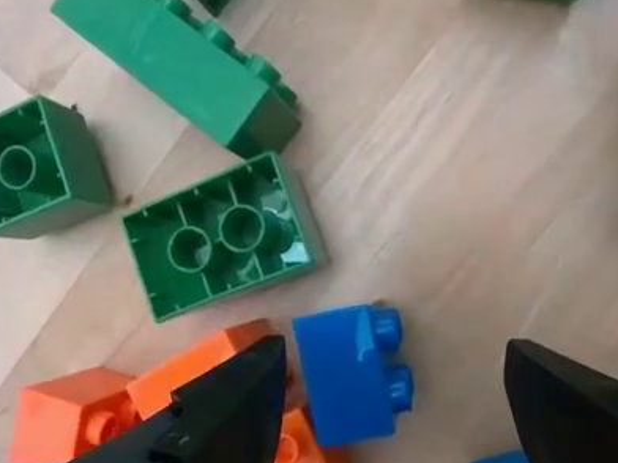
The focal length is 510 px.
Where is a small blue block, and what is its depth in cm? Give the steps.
Position in the image: (350, 375)
Endpoints: (343, 308), (369, 439)
Size in the image = √((369 - 343)² + (439 - 308)²) = 134 px
Actual size ≈ 3.4 cm
Depth = focal length × actual size / size in the image = 510 × 3.4 / 134 = 12.9 cm
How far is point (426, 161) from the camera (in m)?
0.151
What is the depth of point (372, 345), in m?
0.127
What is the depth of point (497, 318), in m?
0.148
